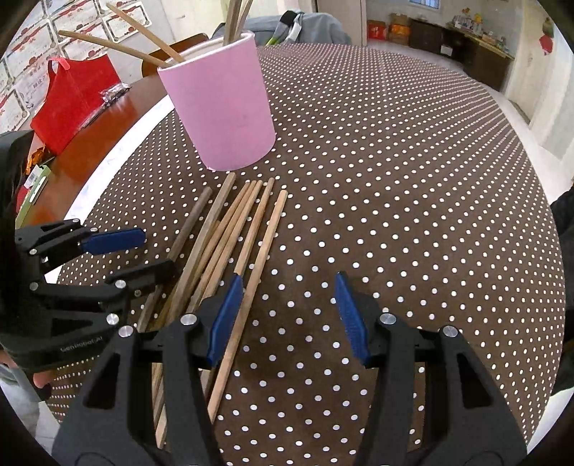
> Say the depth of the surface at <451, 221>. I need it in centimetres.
About 14.4 cm.
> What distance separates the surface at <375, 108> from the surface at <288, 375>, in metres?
About 0.276 m.
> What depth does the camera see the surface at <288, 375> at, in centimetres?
About 10.6 cm.
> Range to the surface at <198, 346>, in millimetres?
About 64 mm.
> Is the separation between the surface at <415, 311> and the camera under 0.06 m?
No.
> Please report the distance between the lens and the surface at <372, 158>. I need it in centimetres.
About 18.5 cm.
